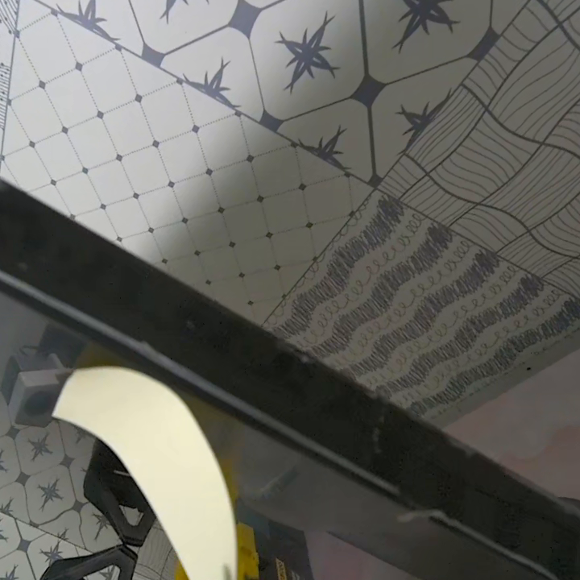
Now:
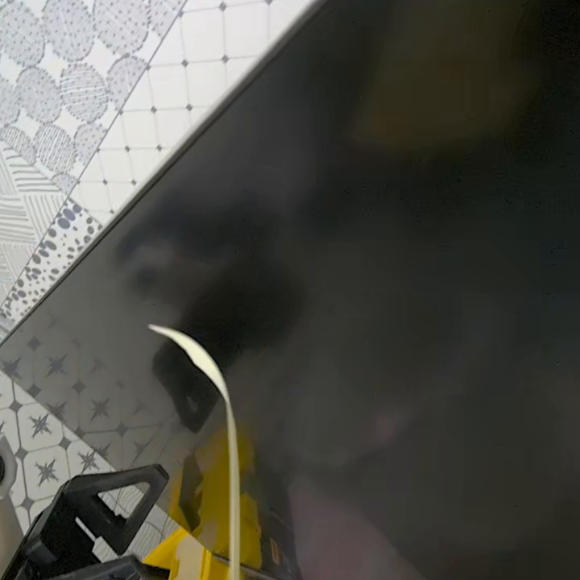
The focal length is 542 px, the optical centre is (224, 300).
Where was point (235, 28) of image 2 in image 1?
[61, 100]
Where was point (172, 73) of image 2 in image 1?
[25, 156]
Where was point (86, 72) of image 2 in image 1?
out of view
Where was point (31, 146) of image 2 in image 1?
out of view
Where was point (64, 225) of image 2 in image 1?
out of view
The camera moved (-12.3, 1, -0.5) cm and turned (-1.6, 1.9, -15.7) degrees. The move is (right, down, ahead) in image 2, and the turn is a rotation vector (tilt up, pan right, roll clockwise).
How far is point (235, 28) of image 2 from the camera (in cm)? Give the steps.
In image 1: (61, 100)
Lens distortion: small, but non-square pixels can throw off triangulation
Depth by eye: about 49.6 cm
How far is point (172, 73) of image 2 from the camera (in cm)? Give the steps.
In image 1: (25, 156)
Lens distortion: small, but non-square pixels can throw off triangulation
Depth by eye: about 55.2 cm
